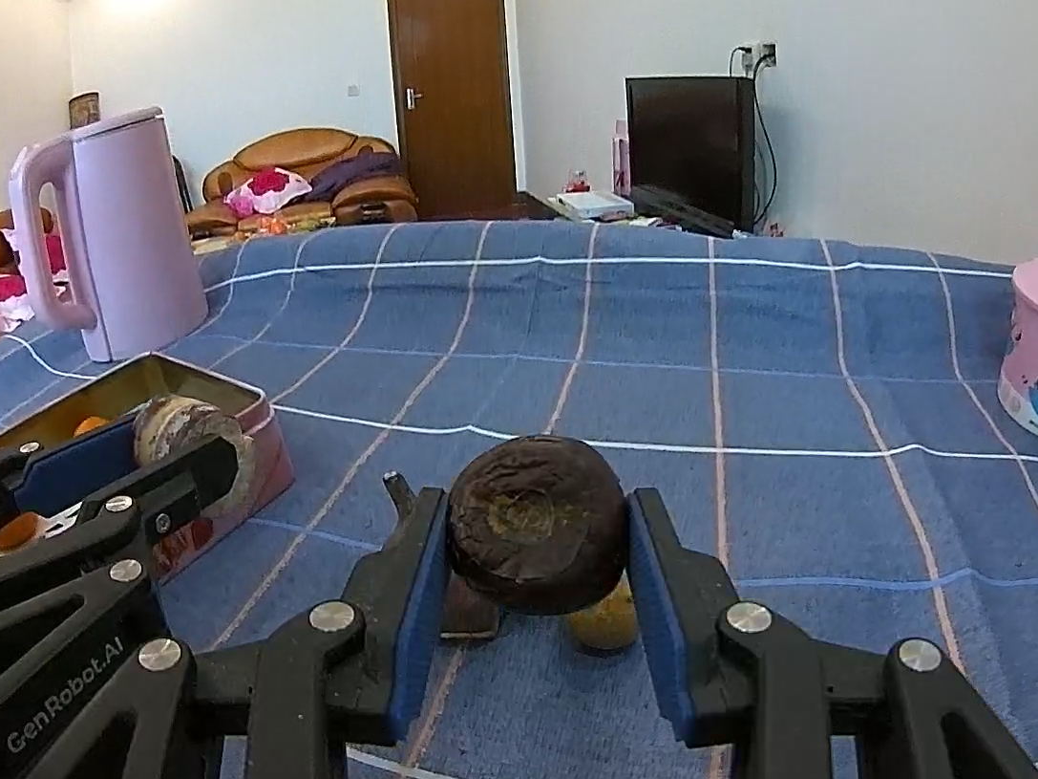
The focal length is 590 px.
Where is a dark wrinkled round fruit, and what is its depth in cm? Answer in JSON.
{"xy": [535, 511], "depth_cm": 10.9}
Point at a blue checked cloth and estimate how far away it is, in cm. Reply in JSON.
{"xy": [811, 412], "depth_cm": 30.3}
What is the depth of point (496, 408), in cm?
33.2
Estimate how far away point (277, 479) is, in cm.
26.7
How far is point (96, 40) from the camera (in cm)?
306.2
